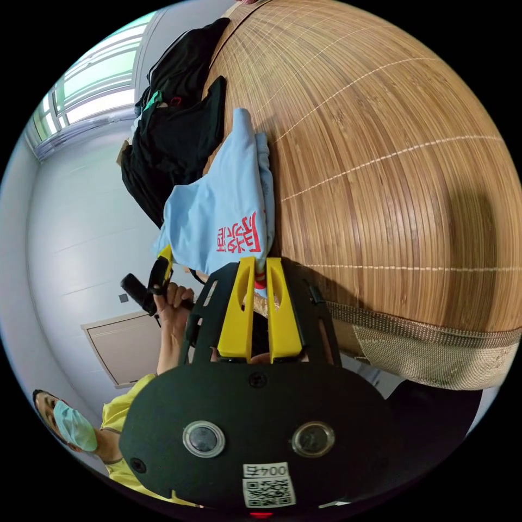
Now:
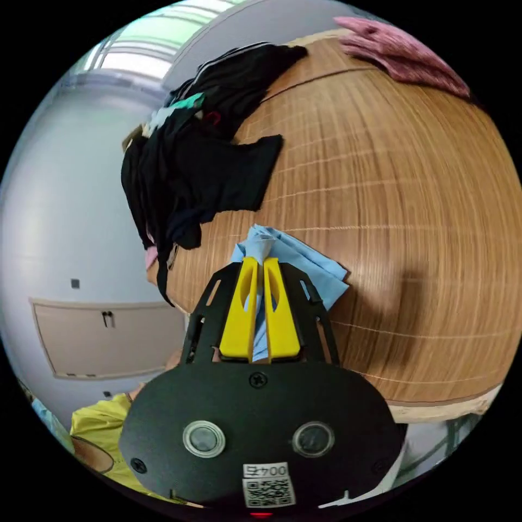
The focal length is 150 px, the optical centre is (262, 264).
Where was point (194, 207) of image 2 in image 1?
[185, 176]
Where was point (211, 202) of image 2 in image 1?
[193, 162]
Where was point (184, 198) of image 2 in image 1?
[175, 173]
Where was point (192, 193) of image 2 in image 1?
[179, 165]
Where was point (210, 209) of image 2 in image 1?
[195, 167]
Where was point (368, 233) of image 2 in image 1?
[305, 69]
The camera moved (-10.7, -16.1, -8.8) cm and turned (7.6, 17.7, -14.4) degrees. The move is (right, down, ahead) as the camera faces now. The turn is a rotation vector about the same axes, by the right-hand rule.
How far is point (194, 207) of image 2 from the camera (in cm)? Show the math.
Match in image 1: (185, 176)
Lens distortion: too large to triangulate
Depth ≈ 56.3 cm
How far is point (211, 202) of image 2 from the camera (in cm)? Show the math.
Match in image 1: (193, 162)
Lens distortion: too large to triangulate
Depth ≈ 51.2 cm
